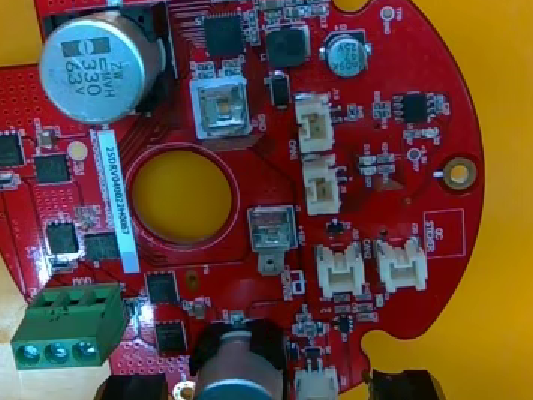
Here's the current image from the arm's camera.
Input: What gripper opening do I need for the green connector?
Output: Close to 19 mm.
